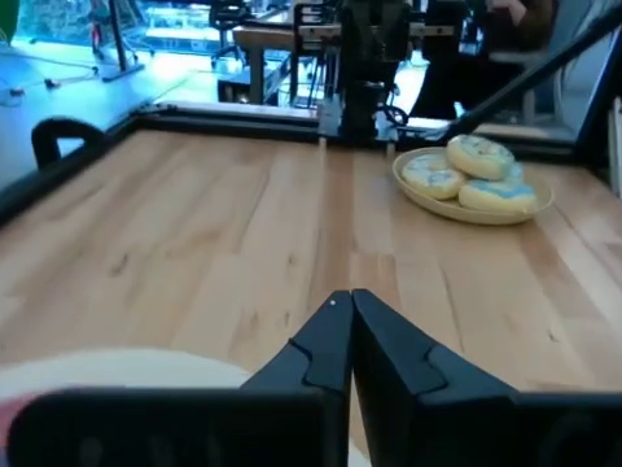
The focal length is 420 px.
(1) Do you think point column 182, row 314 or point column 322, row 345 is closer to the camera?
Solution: Point column 322, row 345 sits closer.
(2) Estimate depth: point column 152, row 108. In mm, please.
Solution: The depth is 741 millimeters.
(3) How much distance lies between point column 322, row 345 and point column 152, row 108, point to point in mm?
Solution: Roughly 764 millimeters in a straight line.
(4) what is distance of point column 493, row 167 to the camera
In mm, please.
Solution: 494 millimeters.
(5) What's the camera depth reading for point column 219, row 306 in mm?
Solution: About 351 millimeters from the camera.
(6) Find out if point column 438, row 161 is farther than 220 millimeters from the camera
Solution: Yes
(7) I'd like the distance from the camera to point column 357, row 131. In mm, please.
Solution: Depth: 670 millimeters.
